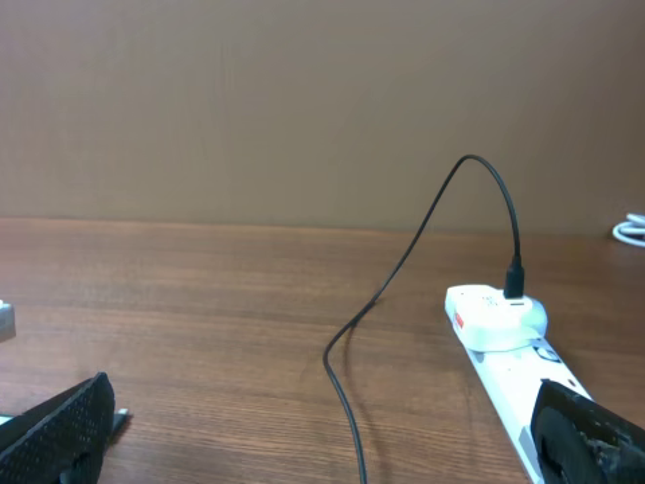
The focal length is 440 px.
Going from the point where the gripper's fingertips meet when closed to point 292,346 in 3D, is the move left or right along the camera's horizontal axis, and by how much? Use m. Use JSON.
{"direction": "left", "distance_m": 0.027}

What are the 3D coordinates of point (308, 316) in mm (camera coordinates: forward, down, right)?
(441, 75, -14)

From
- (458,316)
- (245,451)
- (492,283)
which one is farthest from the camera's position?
(492,283)

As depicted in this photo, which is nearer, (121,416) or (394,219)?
(121,416)

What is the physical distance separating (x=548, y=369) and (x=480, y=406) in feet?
0.193

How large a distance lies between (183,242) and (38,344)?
0.233 metres

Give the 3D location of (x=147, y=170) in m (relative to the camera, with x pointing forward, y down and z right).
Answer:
(0.651, -0.108, -0.262)

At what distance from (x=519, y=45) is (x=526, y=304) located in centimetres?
33.3

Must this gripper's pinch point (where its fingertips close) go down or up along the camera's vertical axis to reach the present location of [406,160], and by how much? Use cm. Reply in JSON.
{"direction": "up", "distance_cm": 14.6}

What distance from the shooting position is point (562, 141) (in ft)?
1.831

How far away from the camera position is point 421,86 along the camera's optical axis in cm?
55.2

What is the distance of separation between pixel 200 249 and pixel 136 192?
0.563ft

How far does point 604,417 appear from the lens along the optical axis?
0.074 metres

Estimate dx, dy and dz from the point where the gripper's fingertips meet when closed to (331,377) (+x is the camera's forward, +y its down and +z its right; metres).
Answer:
(0.266, 0.077, 0.007)

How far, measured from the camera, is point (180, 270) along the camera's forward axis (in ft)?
1.748

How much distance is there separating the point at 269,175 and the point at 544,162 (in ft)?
1.230

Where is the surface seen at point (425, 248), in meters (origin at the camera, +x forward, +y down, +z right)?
(0.578, 0.008, 0.136)

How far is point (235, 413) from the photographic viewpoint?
328mm

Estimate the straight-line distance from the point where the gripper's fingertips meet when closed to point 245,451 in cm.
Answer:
23.5

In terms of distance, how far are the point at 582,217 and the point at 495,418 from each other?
1.305ft

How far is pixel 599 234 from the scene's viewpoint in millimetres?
601

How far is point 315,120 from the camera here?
0.587m

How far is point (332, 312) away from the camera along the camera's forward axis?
0.447 meters

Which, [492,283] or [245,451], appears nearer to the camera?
[245,451]

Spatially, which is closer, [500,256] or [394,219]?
[500,256]

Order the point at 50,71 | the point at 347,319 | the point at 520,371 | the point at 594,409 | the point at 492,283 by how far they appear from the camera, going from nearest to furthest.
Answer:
the point at 594,409, the point at 520,371, the point at 347,319, the point at 492,283, the point at 50,71

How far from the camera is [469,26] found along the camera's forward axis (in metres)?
0.515
